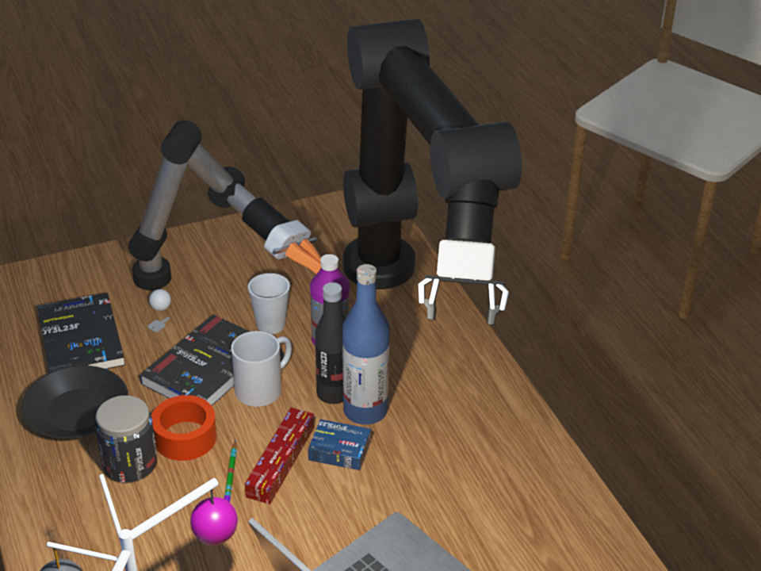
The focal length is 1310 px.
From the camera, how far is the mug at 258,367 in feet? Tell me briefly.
Approximately 7.2 feet.
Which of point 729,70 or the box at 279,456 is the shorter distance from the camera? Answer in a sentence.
The box at 279,456 is nearer the lens.
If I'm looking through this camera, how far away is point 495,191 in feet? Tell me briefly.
6.6 feet from the camera.
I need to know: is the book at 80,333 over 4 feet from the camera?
yes
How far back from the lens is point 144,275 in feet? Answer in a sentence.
I'd say 8.1 feet.
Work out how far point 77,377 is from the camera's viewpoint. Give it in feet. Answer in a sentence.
The depth is 7.4 feet.
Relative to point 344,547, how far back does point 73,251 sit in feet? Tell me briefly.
Around 1.9 feet deeper.
